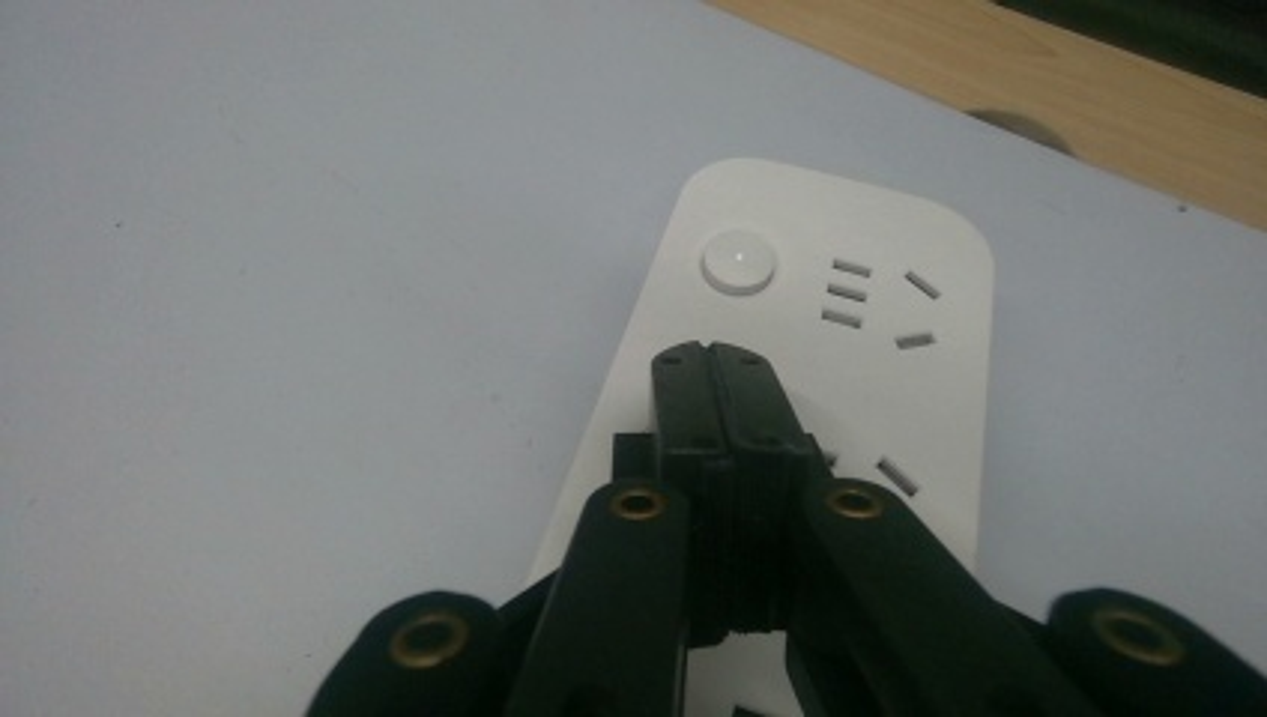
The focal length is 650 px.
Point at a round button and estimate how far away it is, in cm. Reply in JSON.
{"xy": [736, 264], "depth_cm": 12.5}
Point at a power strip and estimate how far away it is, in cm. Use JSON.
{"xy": [897, 300], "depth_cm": 12.4}
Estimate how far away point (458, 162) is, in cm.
17.7
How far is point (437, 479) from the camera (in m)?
0.13
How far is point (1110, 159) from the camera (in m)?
0.21
